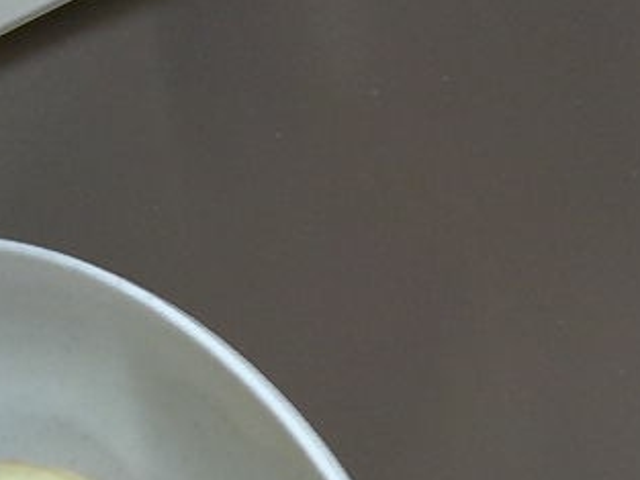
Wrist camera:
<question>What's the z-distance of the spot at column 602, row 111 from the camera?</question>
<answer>290 mm</answer>
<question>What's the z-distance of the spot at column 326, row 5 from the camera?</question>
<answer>339 mm</answer>
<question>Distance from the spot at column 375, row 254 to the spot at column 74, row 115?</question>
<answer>149 mm</answer>
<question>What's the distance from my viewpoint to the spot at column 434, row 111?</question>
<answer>318 mm</answer>
